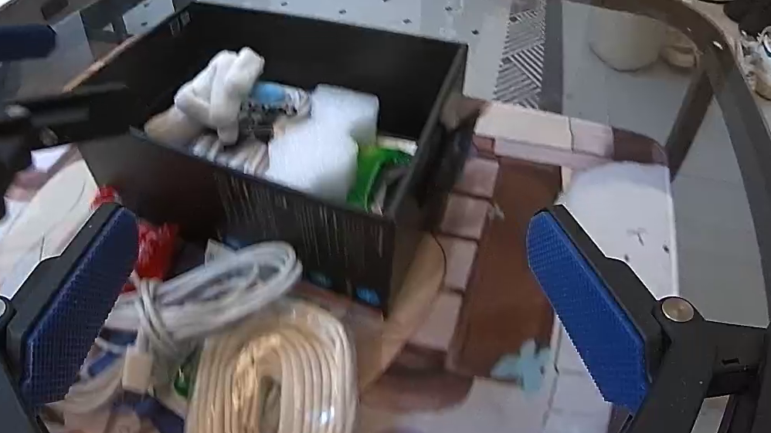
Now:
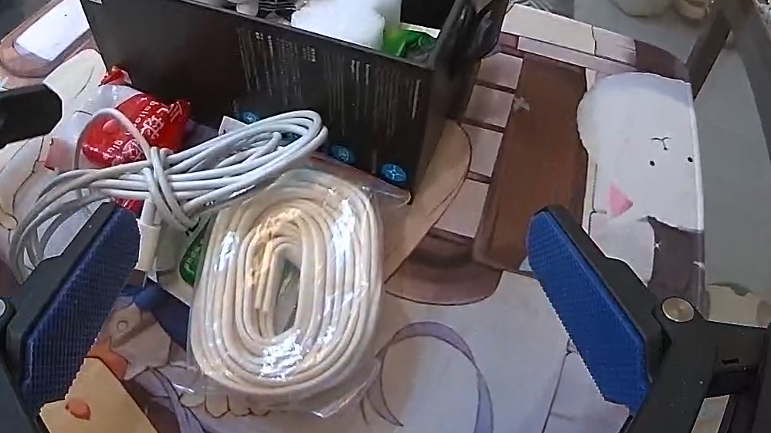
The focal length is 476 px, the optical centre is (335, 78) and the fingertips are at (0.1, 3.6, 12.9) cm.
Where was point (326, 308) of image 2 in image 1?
[306, 423]
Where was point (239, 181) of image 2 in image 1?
[223, 314]
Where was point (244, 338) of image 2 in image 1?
out of view
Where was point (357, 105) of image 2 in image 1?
[328, 244]
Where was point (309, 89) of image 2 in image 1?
[284, 226]
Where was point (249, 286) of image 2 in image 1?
[236, 406]
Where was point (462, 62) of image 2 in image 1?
[430, 192]
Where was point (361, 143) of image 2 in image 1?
[335, 271]
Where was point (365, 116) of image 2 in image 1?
[337, 254]
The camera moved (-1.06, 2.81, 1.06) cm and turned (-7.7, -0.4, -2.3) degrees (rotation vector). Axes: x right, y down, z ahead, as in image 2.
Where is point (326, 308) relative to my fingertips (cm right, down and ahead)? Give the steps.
In image 1: (306, 423)
Lens distortion: too large to triangulate
Depth ≈ 13.2 cm
Right of the camera ≈ -0.3 cm
Down from the camera ≈ 7.0 cm
Offset = (right, down, depth) - fingertips = (-0.3, 7.0, 13.2) - (0.1, 3.6, 12.9) = (-0.4, 3.4, 0.3) cm
If I closed now, would that point be between the fingertips? no
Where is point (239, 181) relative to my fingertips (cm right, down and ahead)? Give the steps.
In image 1: (223, 314)
Lens distortion: too large to triangulate
Depth ≈ 14.3 cm
Right of the camera ≈ -3.0 cm
Down from the camera ≈ 3.2 cm
Offset = (right, down, depth) - fingertips = (-3.0, 3.2, 14.3) - (0.1, 3.6, 12.9) = (-3.1, -0.4, 1.4) cm
If I closed now, would that point be between the fingertips? maybe
